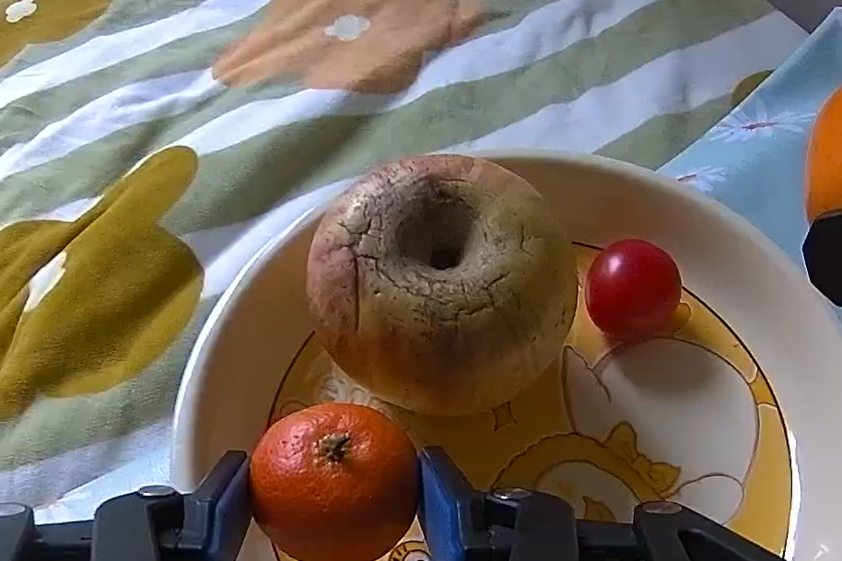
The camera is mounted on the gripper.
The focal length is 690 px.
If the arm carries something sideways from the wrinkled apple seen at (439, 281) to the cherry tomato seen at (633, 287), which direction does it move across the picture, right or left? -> right
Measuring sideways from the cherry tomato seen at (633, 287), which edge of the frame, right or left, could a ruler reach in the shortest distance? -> right
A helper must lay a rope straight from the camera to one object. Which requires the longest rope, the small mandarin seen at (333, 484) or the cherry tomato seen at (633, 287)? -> the cherry tomato
